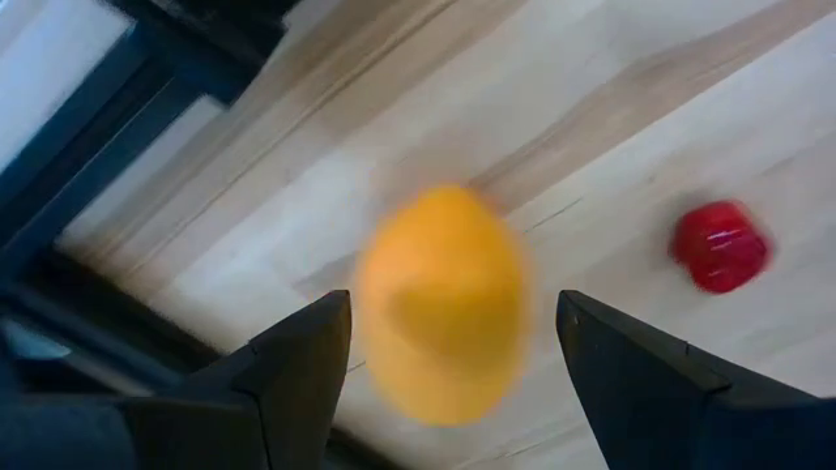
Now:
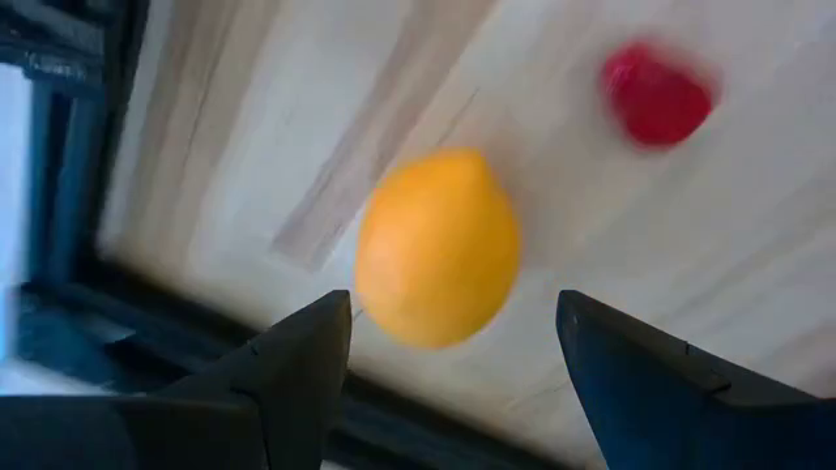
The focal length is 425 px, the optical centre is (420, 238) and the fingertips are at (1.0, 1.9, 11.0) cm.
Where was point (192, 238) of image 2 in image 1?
[195, 262]
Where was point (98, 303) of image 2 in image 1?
[37, 308]
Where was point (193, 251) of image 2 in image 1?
[192, 273]
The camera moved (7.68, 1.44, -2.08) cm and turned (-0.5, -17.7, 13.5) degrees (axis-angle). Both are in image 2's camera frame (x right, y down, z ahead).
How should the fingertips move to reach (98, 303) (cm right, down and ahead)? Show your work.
Match in image 1: (37, 308)
Lens distortion: small
With the camera's turn undone = (37, 308) rotated by (0.5, 17.7, -13.5) degrees = (247, 350)
Shift in x = 247 − 98 = 149 px
Pixels from centre = 247 − 420 = -173 px
Depth = (focal length × move right − pixels from centre × move ahead) / shift = (425 × 7.68 − (-173) × (-2.08)) / 149 = (3264 − 359.84) / 149 = 2904.16 / 149 = 19.5 cm
Right of the camera ≈ -15.0 cm
Down from the camera ≈ 3.0 cm
From the fingertips = (right, down, depth) − fingertips = (-15.0, 3.0, 19.5) − (1.0, 1.9, 11.0) = (-16.0, 1.1, 8.5) cm
Between the fingers? no
